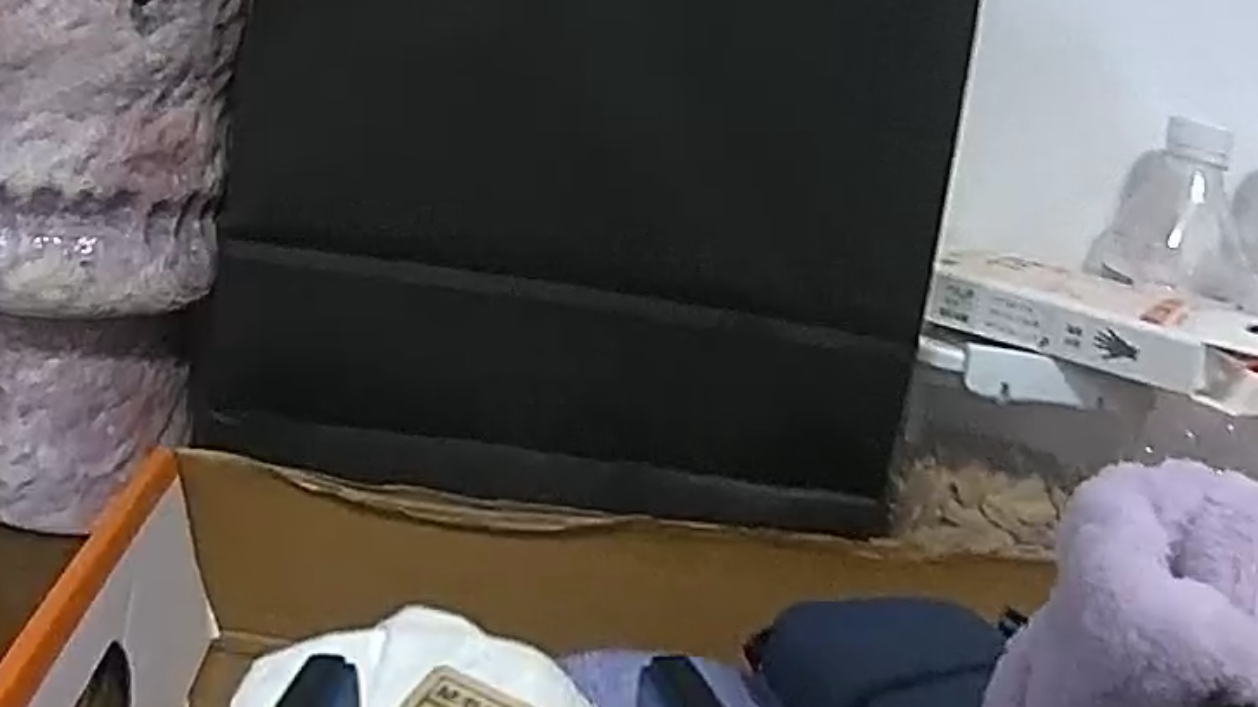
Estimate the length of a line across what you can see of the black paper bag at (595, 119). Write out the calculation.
True size ≈ 25.3 cm
Edges: (239, 66), (947, 173)
Size in pixels = sqrt((947 - 239)^2 + (173 - 66)^2) = 716 px
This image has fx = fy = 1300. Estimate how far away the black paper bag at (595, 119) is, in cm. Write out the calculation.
Depth = focal length * true size / size in pixels = 1300 * 25.3 / 716 = 45.9 cm
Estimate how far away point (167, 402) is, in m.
0.50
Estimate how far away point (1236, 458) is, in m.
0.55
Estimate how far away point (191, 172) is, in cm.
46.4
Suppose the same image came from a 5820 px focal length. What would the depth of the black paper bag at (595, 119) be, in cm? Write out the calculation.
Depth = focal length * true size / size in pixels = 5820 * 25.3 / 716 = 205.7 cm
